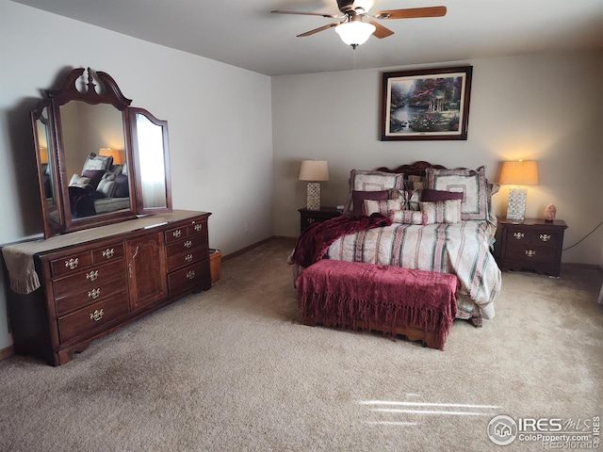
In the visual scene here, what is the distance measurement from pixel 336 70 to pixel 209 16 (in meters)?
2.60

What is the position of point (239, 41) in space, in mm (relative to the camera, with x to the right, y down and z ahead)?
(-604, -1803, 3783)

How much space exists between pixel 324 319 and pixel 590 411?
175 centimetres

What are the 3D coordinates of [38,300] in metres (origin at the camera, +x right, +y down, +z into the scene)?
(-1.73, 0.49, 2.54)

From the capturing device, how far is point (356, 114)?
5.39 metres

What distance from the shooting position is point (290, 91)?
5719 mm

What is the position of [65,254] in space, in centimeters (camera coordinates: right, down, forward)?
(-156, 19, 256)

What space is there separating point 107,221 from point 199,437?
2.02m

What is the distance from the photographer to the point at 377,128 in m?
5.31

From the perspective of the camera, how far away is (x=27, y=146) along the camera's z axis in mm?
2801

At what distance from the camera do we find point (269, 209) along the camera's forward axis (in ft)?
20.0

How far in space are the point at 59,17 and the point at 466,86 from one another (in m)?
4.27

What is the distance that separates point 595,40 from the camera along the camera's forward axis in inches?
150

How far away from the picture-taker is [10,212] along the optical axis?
2.72 meters

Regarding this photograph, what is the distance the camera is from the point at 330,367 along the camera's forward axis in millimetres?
2590

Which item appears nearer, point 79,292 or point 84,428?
point 84,428

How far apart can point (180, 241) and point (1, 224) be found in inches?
52.0

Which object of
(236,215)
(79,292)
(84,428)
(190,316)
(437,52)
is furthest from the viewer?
(236,215)

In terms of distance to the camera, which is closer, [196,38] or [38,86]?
[38,86]

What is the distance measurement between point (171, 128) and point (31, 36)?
1446 millimetres

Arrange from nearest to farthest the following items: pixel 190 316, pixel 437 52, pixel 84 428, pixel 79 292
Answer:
pixel 84 428 → pixel 79 292 → pixel 190 316 → pixel 437 52

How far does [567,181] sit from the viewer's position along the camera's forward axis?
4.50 metres

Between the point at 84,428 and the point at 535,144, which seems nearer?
the point at 84,428
